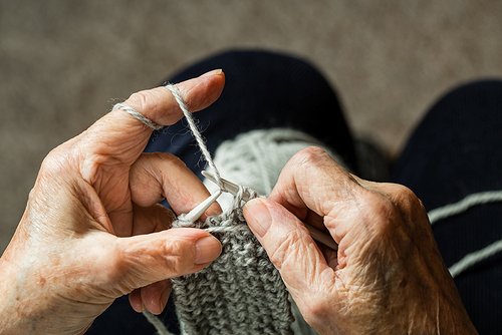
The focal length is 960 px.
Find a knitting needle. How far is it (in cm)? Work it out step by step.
Position in the image: (245, 198)
Endpoints: (202, 172), (337, 246)
Size in the image = sqrt((337 - 202)^2 + (246 - 172)^2) = 154 px
Actual size: about 7.8 cm
Distance from the camera = focal length * actual size / size in the image = 960 * 7.8 / 154 = 48.6 cm
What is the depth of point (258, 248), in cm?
48.0
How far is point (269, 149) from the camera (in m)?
0.613
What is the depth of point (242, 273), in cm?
48.4
